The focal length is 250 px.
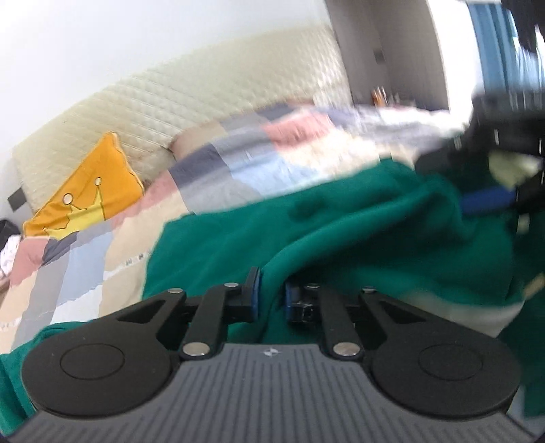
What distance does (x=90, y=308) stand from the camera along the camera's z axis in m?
0.37

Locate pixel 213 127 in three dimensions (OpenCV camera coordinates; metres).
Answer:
(-0.248, -0.357, 1.002)

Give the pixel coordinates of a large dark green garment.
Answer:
(340, 238)

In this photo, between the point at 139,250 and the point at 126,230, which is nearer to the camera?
the point at 139,250

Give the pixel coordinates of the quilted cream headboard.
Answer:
[170, 112]

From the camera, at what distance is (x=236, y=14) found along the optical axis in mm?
1016

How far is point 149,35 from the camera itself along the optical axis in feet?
2.93

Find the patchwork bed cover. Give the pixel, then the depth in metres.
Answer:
(238, 170), 0.758 metres

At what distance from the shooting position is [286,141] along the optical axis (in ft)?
2.74

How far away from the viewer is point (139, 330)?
0.06 meters

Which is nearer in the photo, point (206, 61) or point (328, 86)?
point (206, 61)

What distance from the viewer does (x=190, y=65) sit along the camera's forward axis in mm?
972

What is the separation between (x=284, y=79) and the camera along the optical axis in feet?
3.72

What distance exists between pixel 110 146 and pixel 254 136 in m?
0.59

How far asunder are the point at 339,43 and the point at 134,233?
1425mm

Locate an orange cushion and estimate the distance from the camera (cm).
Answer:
[89,190], 80.2 cm

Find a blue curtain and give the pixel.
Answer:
[493,57]

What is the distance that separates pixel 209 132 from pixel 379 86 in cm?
115.8

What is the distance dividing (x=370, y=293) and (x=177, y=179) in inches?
30.10

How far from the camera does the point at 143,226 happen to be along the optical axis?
0.61 metres

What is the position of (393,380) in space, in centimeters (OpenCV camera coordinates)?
(2.8, 3.8, 4.5)
